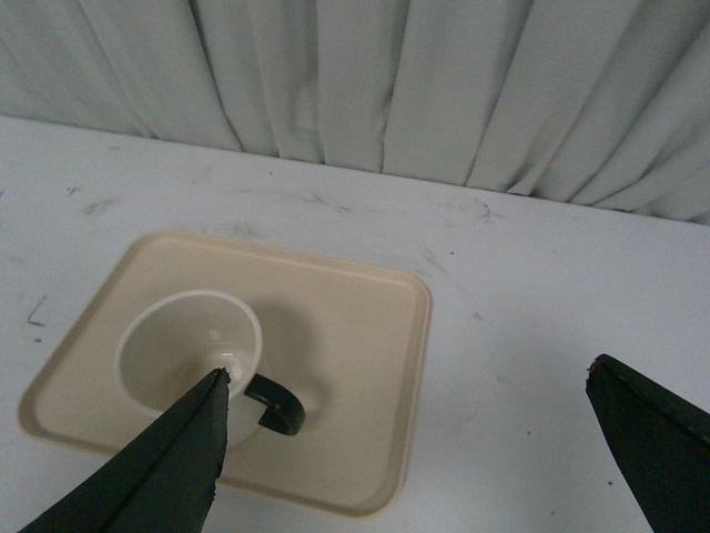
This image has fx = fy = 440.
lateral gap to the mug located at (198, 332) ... 13.4 cm left
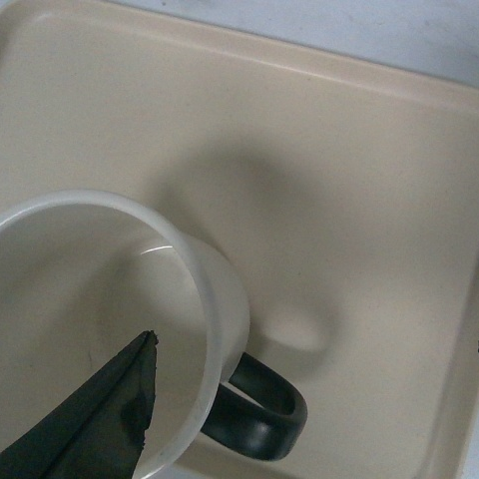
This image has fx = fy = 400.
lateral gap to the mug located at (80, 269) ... 9.8 cm left
